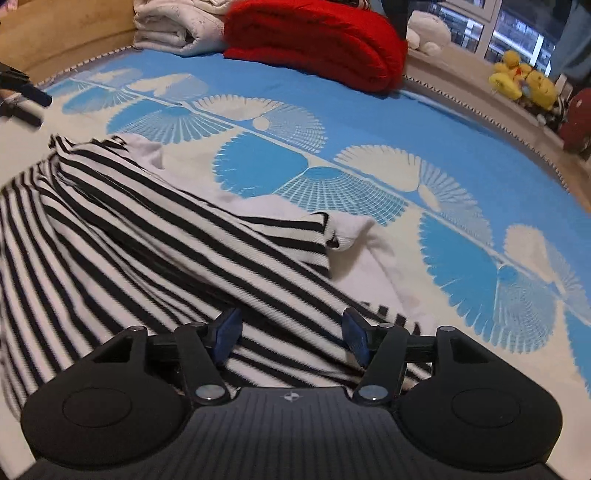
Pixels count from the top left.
Looking at this photo, what's the depth of the white plush toy @ (430, 31), in millimeters?
Answer:
832
What is the depth value of the blue-and-cream bedspread @ (369, 122), in millimeters?
Answer:
529
How far is the folded white quilt @ (173, 26) beyond the thick red blanket @ (317, 40) as seen from the camera, in millimeters?
Answer:
118
Estimate the distance from the camera to the surface at (334, 394). (in millimeters)
Answer:
60
At what distance from the camera does the surface at (263, 104) appear, in millimeters?
Answer:
505
Give the depth of the surface at (317, 109) relative to the camera. (in millimeters)
Answer:
530
does the surface at (194, 55) sit further than 300 mm away from the lens
Answer yes or no.
Answer:
Yes
